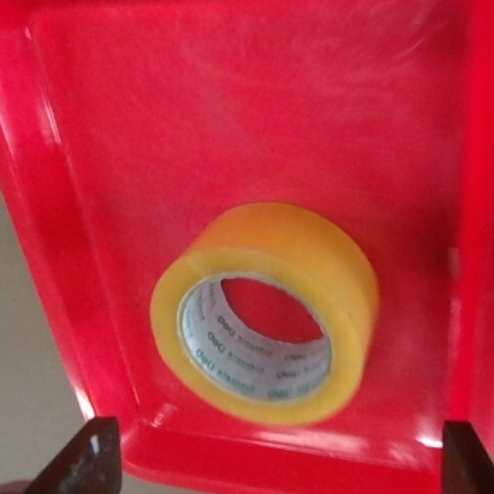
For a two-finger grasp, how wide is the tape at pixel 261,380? 10.9 cm
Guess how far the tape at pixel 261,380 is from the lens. 31.0 cm
